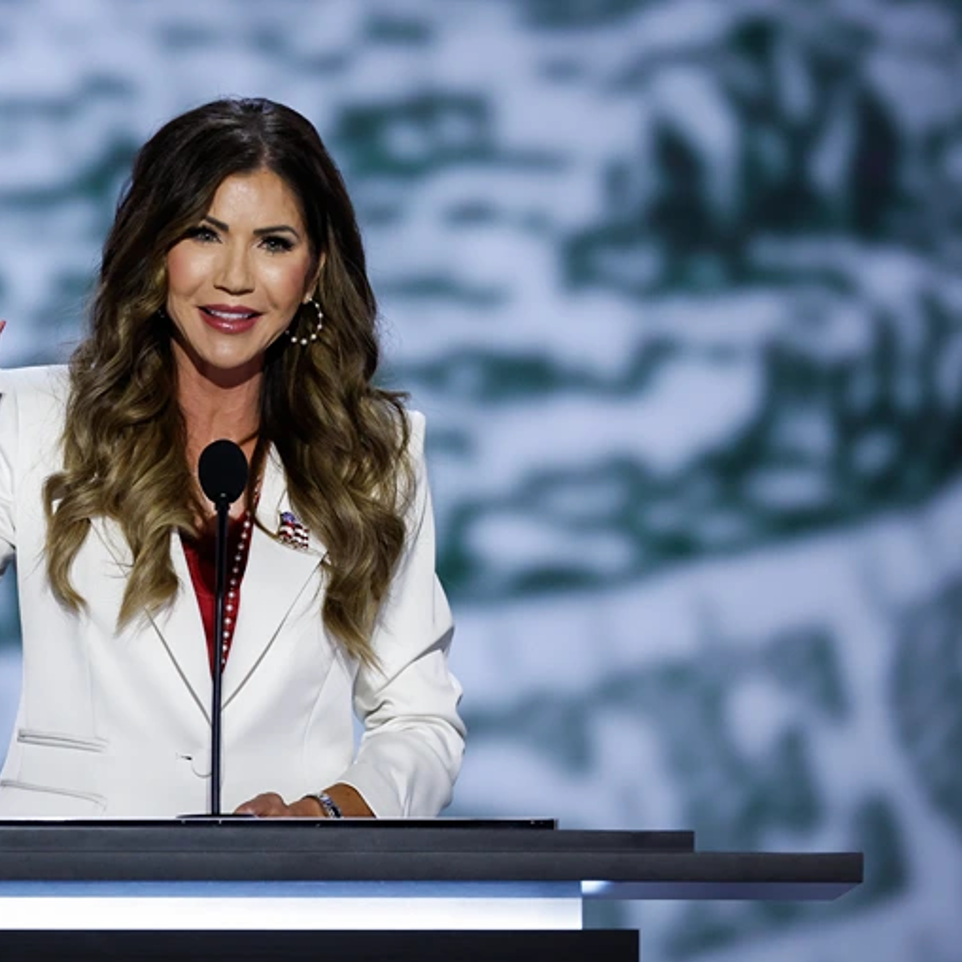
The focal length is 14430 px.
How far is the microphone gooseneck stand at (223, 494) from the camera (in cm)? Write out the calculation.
Edges: (221, 439), (221, 811)
Physical span ≈ 29.5 cm
Span in the image = 811 - 439 = 372 px
Distance from the camera = focal length * physical span / span in the image = 14430 * 29.5 / 372 = 1144.3 cm
